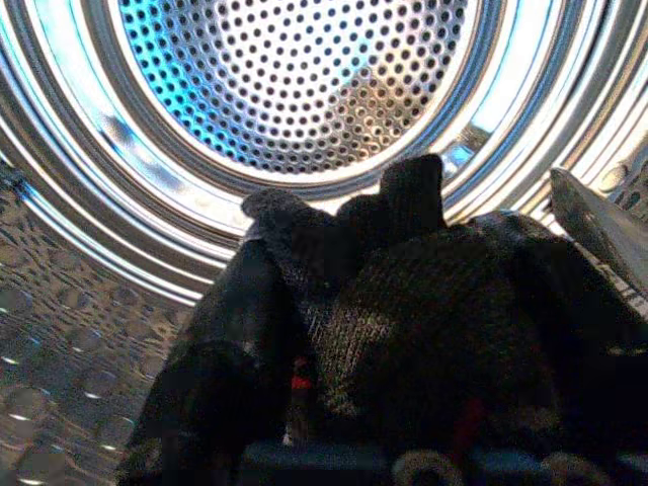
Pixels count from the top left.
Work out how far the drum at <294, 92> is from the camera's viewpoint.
I'd say 16.3 inches.
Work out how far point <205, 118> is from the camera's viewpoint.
I'd say 16.9 inches.
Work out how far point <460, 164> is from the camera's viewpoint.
I'd say 16.0 inches.
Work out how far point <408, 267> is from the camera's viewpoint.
I'd say 2.7 inches.
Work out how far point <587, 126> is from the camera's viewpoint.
I'd say 13.4 inches.
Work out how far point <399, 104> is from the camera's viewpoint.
I'd say 16.1 inches.
